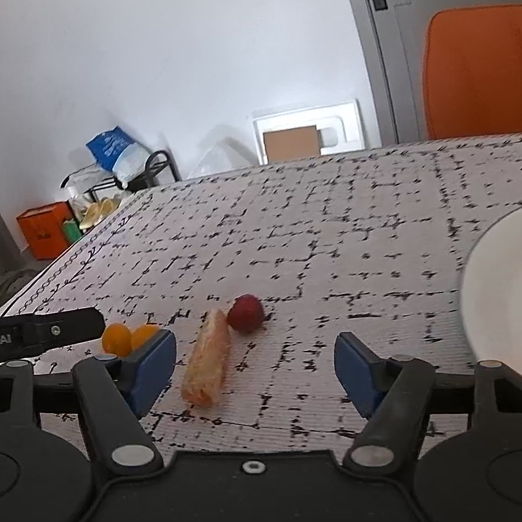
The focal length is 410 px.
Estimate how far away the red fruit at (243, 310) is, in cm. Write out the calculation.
Actual span ≈ 2.4 cm
Endpoints: (237, 298), (254, 331)
Span in pixels = √((254 - 237)² + (331 - 298)²) = 37 px
Distance from the camera = focal length × actual span / span in pixels = 410 × 2.4 / 37 = 26.6 cm
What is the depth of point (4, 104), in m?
2.100
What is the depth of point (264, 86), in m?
1.680
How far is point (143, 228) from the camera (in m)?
0.473
